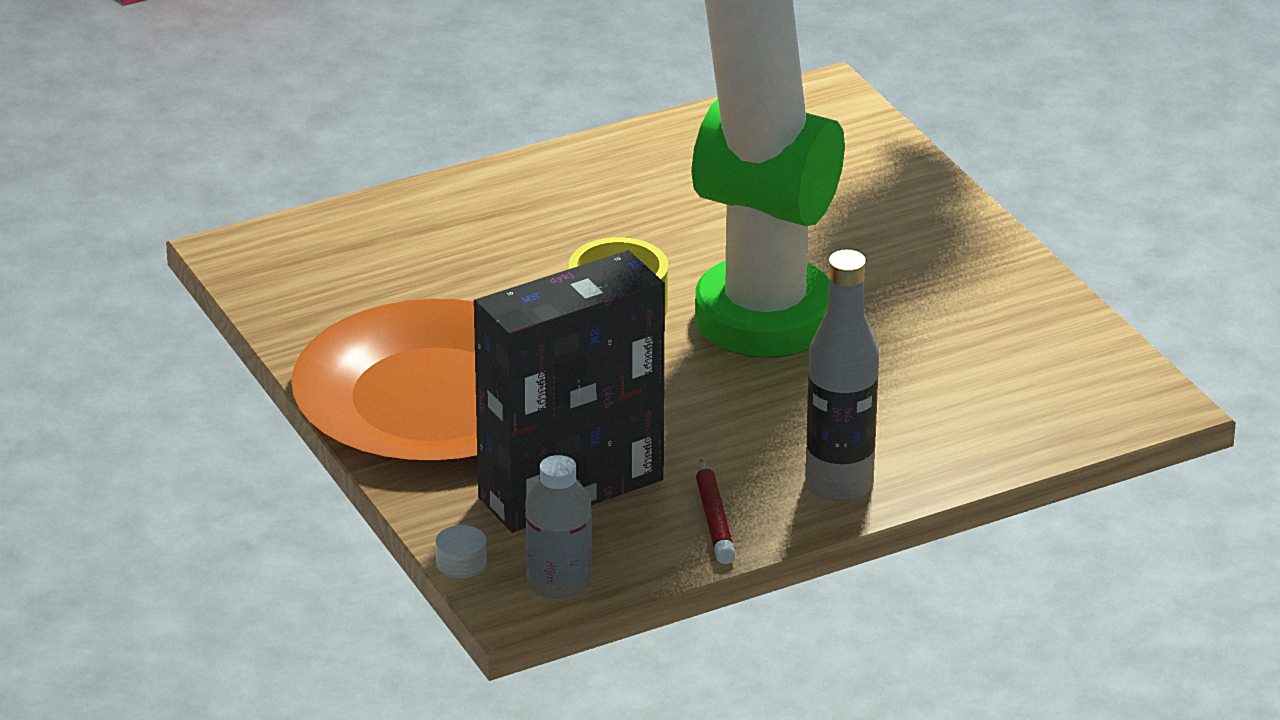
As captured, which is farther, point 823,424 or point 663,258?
point 663,258

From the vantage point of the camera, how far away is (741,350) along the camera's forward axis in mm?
3930

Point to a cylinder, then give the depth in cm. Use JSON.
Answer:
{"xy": [461, 551], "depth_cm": 365.2}

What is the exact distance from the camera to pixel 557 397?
3661 millimetres

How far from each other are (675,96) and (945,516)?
7.383 ft

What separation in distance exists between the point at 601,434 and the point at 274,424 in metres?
1.629

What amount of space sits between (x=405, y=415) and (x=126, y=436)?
1.474m

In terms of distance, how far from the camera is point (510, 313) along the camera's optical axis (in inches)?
142.50

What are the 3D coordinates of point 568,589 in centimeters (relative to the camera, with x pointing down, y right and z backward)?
(19.3, -6.0, -363.3)

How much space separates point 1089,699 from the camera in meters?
4.850

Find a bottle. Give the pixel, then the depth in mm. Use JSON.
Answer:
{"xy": [842, 389], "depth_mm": 3686}

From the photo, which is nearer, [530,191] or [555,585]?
[555,585]

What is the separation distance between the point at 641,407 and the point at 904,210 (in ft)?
1.722

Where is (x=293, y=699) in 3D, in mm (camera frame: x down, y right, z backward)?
(381, -388, -4846)

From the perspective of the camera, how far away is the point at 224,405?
5.318m

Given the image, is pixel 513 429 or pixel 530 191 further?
pixel 530 191

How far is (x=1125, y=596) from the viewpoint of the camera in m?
5.006

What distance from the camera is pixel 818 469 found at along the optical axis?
374.2 centimetres

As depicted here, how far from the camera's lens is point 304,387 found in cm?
386.0
